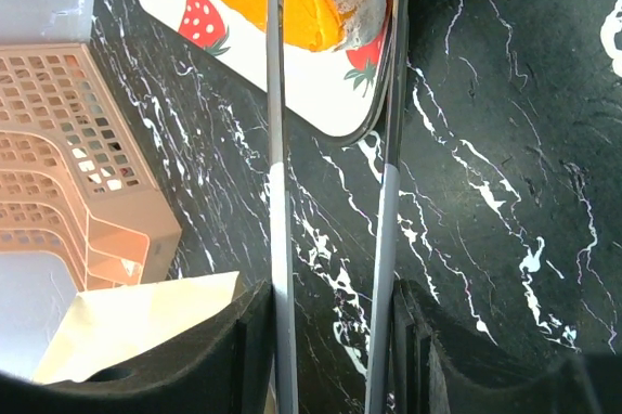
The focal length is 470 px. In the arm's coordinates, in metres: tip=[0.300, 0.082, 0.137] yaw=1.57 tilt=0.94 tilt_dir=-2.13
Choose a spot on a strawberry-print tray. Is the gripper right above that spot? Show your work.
Strawberry-print tray: at (335, 95)
Where the gripper would land: (535, 197)
Gap right in the picture: about -0.136 m
Gap up in the picture: about 0.033 m
Picture right, in the arm's axes = (cos(yaw), sin(yaw)) = (cos(1.57), sin(1.57)) = (0.001, 1.000)
Picture up, in the arm's axes = (-sin(yaw), cos(yaw)) = (-1.000, 0.001)
Move = gap right * picture right + gap up * picture up = -0.136 * (0.001, 1.000) + 0.033 * (-1.000, 0.001) = (-0.033, -0.136) m
New position = tip + move = (0.300, 0.082) + (-0.033, -0.136) = (0.267, -0.054) m
Length of the move = sqrt((-0.033)^2 + (-0.136)^2) = 0.140 m
Lined up (within 0.02 m)? 0.140 >= 0.02, so no
